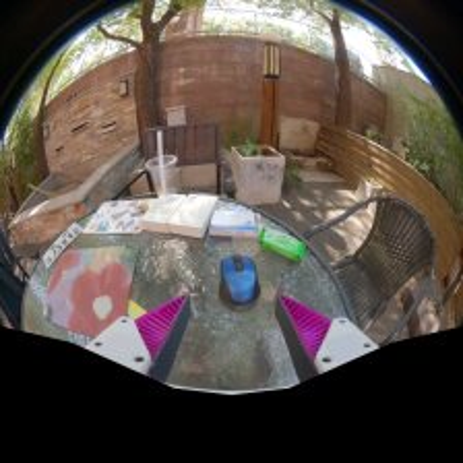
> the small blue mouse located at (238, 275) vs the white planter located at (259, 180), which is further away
The white planter is more distant.
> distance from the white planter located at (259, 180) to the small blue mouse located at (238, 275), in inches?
Roughly 58.2 in.
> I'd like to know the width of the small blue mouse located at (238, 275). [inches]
I'd say 2.0 in.
